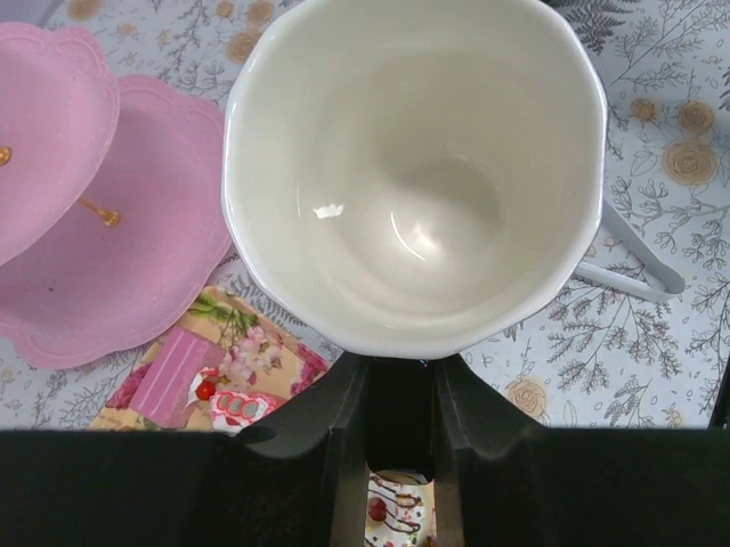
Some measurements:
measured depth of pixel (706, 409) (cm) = 30.1
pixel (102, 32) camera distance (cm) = 52.7
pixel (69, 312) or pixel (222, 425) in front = pixel (222, 425)
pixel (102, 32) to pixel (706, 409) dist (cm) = 63.8
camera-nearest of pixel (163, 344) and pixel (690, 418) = pixel (690, 418)
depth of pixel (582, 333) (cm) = 33.4
